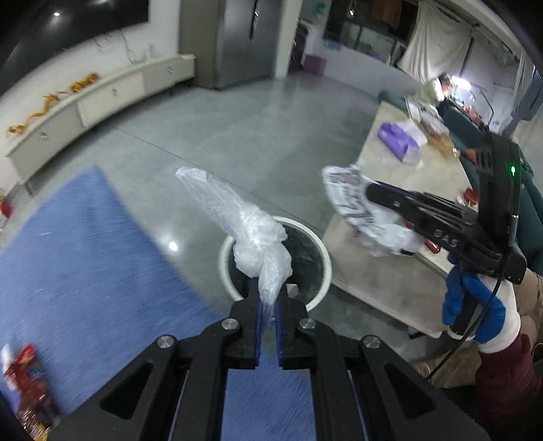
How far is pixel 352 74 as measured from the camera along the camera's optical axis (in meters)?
2.64

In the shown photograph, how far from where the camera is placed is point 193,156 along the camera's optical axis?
101.2 centimetres

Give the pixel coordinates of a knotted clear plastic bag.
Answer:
(258, 237)

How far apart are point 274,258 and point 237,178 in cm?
89.0

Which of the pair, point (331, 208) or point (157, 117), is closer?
point (331, 208)

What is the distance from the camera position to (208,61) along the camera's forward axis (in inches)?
55.25

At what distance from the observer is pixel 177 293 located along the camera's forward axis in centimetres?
18.3

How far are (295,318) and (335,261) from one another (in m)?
0.46

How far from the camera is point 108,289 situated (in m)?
0.17

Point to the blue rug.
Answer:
[85, 271]

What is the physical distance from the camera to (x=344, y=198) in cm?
18.5

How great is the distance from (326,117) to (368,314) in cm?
159.5

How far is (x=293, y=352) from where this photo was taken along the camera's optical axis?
6.7cm

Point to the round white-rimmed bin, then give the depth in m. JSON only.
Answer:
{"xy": [324, 251], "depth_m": 0.483}

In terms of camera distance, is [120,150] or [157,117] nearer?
[120,150]

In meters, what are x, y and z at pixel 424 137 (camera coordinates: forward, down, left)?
(0.456, -0.276, -0.473)

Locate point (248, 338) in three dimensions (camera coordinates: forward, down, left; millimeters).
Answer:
(73, 43, 8)

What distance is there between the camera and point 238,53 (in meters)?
1.46

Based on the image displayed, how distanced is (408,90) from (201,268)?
3.94 meters

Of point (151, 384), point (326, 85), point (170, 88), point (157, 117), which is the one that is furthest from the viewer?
point (326, 85)
